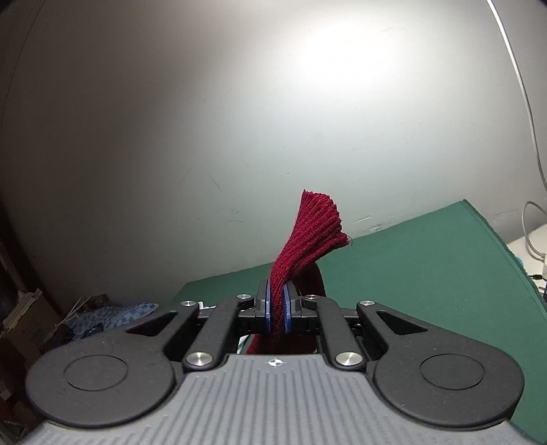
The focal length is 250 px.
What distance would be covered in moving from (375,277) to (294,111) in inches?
12.44

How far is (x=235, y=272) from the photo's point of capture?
61.9 centimetres

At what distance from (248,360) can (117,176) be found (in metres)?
0.682

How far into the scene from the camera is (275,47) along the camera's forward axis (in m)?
0.387

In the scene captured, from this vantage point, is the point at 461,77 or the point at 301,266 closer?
the point at 301,266

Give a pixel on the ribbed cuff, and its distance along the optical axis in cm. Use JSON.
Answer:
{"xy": [313, 233], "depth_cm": 13.2}

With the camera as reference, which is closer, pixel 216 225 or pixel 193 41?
pixel 193 41

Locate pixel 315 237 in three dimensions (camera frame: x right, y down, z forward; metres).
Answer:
(0.021, 0.005, 0.132)

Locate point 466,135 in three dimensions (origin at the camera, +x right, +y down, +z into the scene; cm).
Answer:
(36.4, -17.2, 36.5)

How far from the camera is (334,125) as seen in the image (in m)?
0.427

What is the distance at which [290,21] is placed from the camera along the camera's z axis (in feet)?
1.174

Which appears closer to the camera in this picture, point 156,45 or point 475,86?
point 475,86

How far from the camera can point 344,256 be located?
46.9cm

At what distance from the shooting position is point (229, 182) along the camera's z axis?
1.700ft

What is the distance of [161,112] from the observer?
48.6 centimetres

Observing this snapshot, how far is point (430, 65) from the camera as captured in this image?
332 millimetres

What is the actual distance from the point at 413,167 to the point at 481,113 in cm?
19.4

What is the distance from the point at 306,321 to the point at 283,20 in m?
0.491
